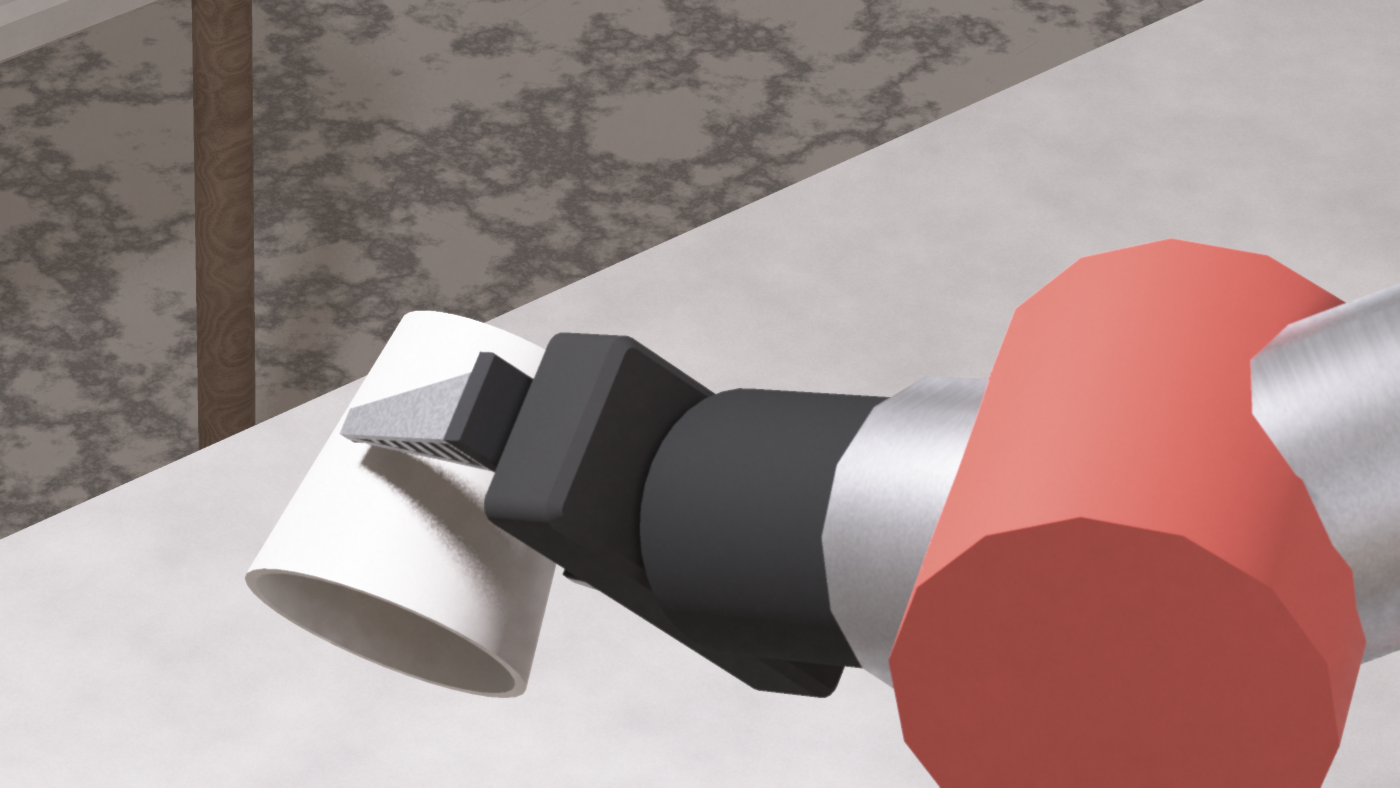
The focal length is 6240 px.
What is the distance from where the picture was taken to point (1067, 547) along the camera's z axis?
134.0 cm

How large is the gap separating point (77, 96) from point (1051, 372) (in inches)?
86.90

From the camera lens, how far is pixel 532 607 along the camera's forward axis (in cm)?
157.8

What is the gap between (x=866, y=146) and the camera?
139.21 inches

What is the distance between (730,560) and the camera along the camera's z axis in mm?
1466

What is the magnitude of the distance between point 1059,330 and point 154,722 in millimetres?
703

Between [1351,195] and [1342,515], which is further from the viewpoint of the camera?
[1351,195]

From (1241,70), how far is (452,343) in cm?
85.1

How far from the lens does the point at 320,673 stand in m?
2.070

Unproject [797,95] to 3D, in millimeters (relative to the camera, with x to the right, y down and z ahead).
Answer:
(56, -171, 3575)

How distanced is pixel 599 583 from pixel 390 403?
0.248 feet

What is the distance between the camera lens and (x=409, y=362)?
5.197ft

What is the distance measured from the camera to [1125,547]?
52.60 inches

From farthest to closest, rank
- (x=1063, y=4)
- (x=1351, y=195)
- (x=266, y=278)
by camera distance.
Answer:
1. (x=1063, y=4)
2. (x=266, y=278)
3. (x=1351, y=195)

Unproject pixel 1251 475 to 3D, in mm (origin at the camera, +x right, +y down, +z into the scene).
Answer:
(120, 18, 1356)

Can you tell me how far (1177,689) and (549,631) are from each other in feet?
2.471

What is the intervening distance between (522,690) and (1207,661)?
0.287 metres

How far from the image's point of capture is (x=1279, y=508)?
1353 mm

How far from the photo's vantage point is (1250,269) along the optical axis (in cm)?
141.1

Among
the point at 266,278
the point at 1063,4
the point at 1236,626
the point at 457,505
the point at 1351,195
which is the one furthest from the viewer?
the point at 1063,4

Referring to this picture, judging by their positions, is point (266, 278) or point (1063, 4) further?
point (1063, 4)

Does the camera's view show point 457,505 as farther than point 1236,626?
Yes

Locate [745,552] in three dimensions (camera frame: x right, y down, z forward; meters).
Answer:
(0.011, 0.037, 1.462)
